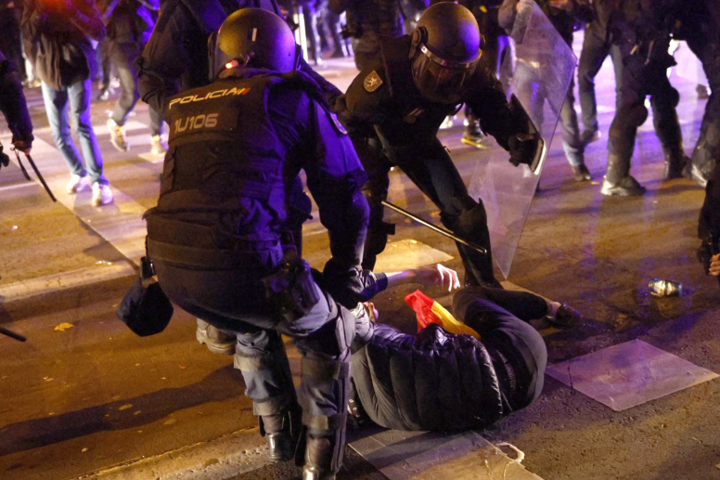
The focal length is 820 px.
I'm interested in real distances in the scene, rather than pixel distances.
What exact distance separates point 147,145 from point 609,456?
8076 mm

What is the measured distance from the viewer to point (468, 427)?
3.57 metres

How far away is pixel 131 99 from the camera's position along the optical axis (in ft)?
29.0

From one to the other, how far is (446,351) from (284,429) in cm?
75

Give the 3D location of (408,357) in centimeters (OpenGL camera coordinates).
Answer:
(21, -50, -346)

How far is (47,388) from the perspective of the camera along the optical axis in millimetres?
4365

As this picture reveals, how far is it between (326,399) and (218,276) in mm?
697

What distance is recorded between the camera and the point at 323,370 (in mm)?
3102

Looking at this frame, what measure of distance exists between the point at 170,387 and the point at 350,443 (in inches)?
46.0

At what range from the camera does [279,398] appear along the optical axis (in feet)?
10.9

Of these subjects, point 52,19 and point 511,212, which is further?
point 52,19

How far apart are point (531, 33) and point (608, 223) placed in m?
2.01

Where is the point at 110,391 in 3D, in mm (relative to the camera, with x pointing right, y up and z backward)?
(-1294, -786, -4290)

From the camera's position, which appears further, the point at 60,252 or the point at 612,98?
the point at 612,98

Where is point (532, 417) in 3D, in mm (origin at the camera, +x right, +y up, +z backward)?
(779, -802, -3709)

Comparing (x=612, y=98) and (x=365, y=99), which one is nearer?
(x=365, y=99)

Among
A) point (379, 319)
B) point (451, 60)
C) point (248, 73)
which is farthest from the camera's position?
point (379, 319)

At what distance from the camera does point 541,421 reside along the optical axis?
368 centimetres

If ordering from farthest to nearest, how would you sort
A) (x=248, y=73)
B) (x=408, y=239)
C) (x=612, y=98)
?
(x=612, y=98), (x=408, y=239), (x=248, y=73)

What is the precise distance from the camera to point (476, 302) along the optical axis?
13.0ft

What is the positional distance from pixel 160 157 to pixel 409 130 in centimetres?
568

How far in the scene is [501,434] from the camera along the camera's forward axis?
141 inches

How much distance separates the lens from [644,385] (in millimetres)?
3925
